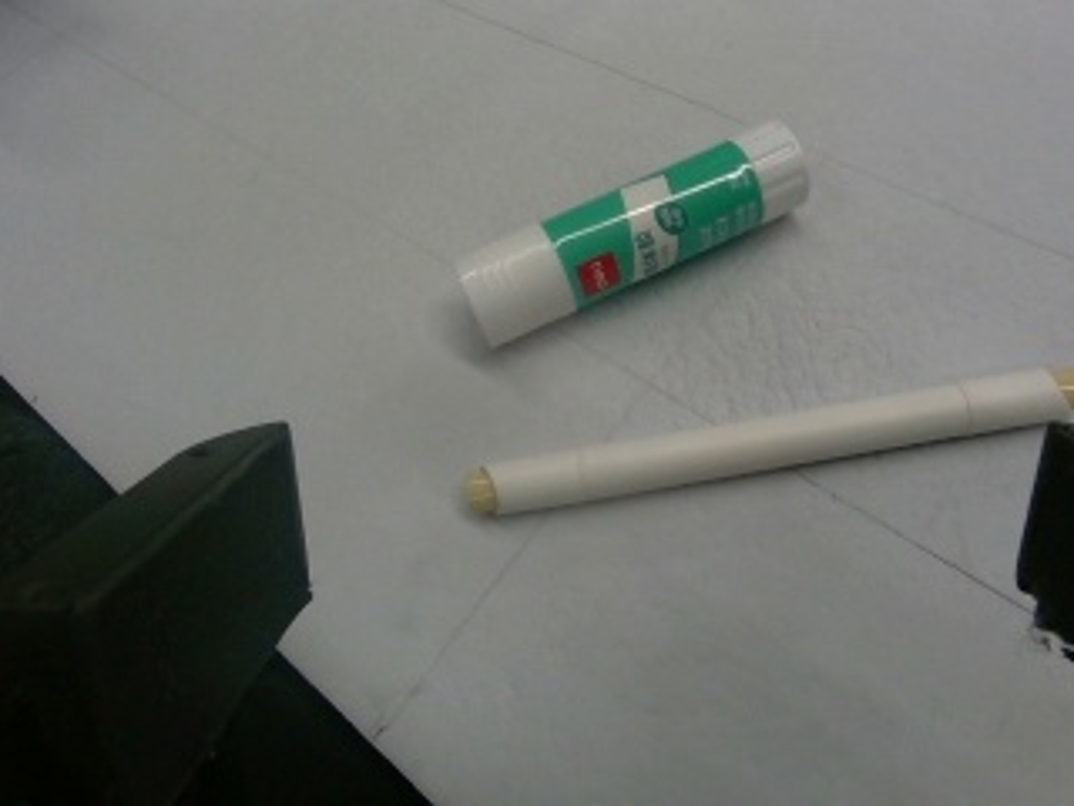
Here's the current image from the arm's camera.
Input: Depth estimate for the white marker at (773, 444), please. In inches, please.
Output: 6.8 inches
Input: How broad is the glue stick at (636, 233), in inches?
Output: 0.9 inches
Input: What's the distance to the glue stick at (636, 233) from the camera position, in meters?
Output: 0.190 meters
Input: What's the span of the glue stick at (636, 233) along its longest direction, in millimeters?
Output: 96 millimeters
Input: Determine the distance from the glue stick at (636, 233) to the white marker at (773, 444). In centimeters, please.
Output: 6.5 centimeters
